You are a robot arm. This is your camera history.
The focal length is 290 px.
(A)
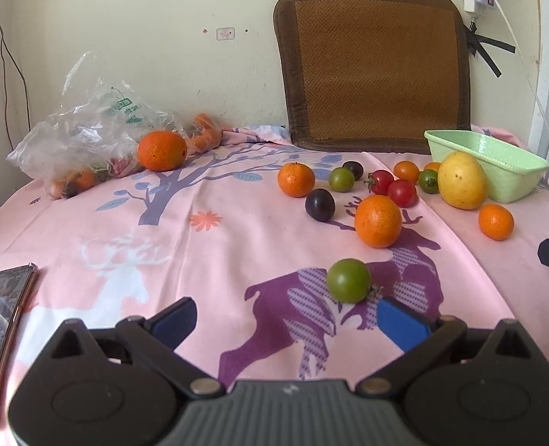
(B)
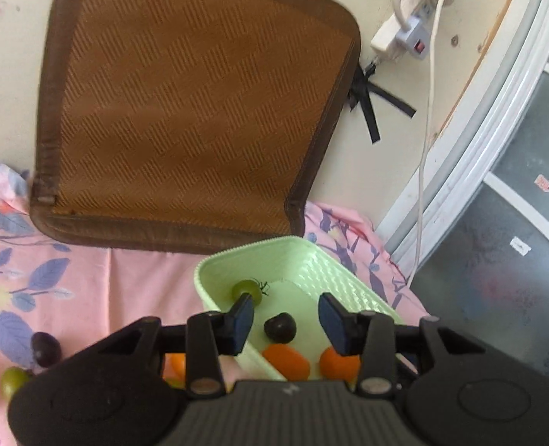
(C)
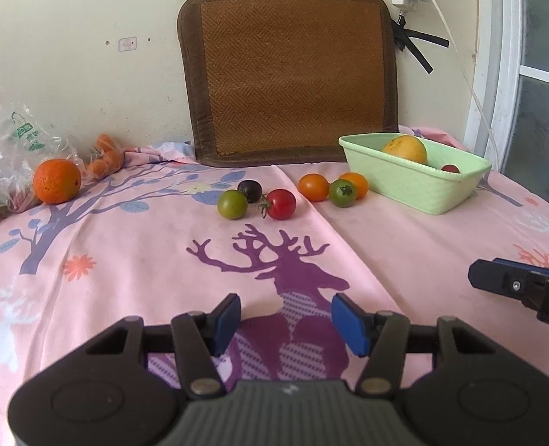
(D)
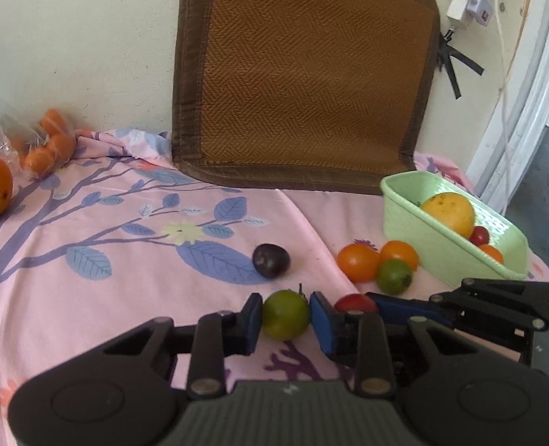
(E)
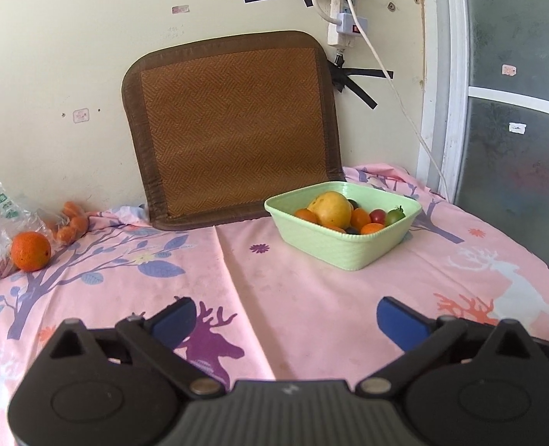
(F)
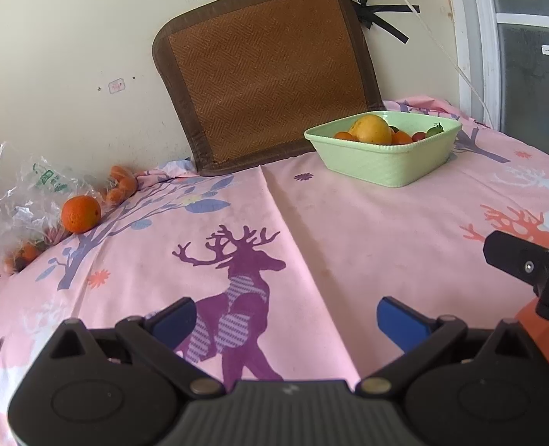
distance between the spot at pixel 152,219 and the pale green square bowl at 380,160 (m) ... 0.299
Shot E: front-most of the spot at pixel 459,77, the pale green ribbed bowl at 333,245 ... pale green ribbed bowl at 333,245
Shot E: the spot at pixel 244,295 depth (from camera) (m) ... 0.289
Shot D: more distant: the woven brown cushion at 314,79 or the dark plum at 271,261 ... woven brown cushion
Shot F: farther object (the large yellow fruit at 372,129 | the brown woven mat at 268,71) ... brown woven mat
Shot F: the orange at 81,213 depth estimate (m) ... 0.389
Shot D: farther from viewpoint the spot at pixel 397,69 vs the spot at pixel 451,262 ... spot at pixel 397,69
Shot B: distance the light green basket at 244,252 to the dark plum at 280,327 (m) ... 0.077
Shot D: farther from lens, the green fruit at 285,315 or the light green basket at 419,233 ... light green basket
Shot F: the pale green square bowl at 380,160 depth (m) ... 0.283
